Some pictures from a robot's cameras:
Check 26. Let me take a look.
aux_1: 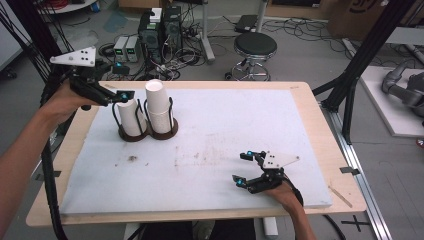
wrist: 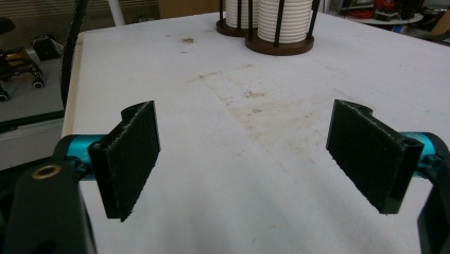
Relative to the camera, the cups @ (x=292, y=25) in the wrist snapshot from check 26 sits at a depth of 32.2 cm.
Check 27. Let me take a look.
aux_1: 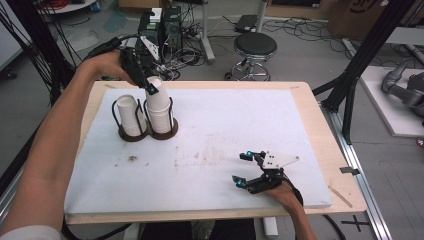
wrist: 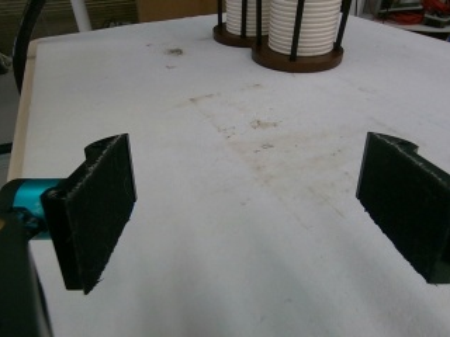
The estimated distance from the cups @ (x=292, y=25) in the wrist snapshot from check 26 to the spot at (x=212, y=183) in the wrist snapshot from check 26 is 26.7 cm.
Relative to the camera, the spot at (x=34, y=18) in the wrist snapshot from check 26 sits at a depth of 213.7 cm.
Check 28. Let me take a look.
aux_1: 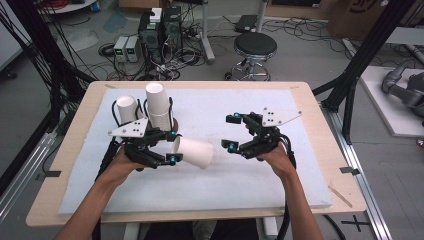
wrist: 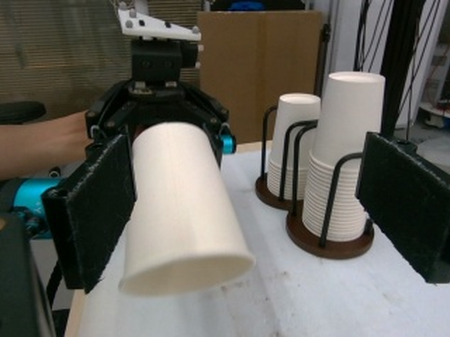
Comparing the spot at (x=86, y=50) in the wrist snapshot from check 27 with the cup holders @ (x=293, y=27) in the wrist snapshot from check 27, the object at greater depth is the spot at (x=86, y=50) in the wrist snapshot from check 27.
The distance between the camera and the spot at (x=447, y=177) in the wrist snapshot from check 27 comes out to 7.3 cm.
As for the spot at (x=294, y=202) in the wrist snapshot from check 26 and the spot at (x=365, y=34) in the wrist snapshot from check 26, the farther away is the spot at (x=365, y=34) in the wrist snapshot from check 26.
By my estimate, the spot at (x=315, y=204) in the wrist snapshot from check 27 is 17.5 cm from the camera.
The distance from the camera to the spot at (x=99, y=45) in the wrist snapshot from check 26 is 39.1 cm.
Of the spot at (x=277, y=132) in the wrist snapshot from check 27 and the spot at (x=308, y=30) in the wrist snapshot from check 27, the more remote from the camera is the spot at (x=308, y=30) in the wrist snapshot from check 27.
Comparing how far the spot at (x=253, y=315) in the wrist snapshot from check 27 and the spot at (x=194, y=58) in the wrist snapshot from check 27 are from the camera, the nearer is the spot at (x=253, y=315) in the wrist snapshot from check 27.
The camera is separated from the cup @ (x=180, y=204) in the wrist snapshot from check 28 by 15.4 cm.
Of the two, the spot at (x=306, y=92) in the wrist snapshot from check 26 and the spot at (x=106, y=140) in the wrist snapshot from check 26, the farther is the spot at (x=306, y=92) in the wrist snapshot from check 26.
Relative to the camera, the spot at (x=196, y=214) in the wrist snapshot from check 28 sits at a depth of 15.1 cm.
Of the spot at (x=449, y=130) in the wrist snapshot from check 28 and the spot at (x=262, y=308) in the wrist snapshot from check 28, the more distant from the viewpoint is the spot at (x=449, y=130) in the wrist snapshot from check 28.
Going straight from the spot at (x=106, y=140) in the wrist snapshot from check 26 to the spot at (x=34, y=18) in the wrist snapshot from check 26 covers 288.2 cm.
